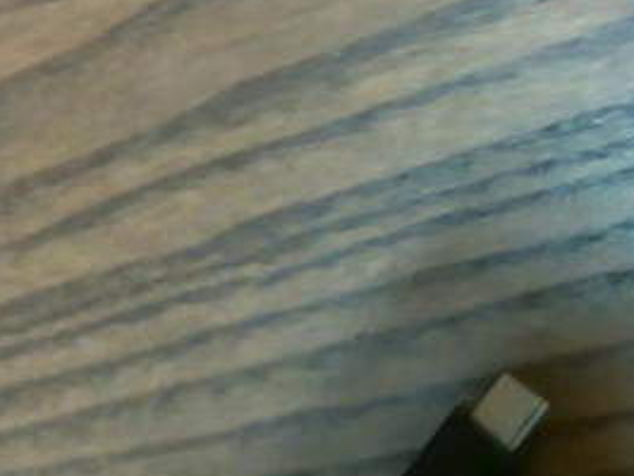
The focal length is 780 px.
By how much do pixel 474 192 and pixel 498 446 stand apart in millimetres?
34

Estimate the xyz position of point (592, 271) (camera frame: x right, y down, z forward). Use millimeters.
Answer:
(36, 4, 101)

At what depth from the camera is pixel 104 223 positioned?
12.4 cm

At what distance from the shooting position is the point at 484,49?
11.0 centimetres

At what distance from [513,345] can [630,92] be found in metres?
0.037

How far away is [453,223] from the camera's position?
10.8 centimetres

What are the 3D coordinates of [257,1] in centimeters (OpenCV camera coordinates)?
(-0.9, -3.6, 12.3)

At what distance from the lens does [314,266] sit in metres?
0.113

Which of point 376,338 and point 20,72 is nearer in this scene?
point 376,338

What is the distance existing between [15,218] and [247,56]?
4.7cm

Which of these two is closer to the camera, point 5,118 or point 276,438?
point 276,438

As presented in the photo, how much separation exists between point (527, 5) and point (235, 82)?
1.73 inches

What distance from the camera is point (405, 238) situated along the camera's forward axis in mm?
109

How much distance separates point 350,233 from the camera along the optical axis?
112 millimetres

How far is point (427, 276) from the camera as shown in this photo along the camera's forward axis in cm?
10.7

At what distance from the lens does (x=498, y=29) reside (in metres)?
0.110

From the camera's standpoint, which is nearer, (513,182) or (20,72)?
(513,182)

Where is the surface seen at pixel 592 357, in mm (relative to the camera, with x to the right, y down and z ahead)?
(36, 16, 99)

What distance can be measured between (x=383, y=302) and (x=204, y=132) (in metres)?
0.039

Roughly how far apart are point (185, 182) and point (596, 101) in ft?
0.199

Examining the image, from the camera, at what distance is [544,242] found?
0.339 ft
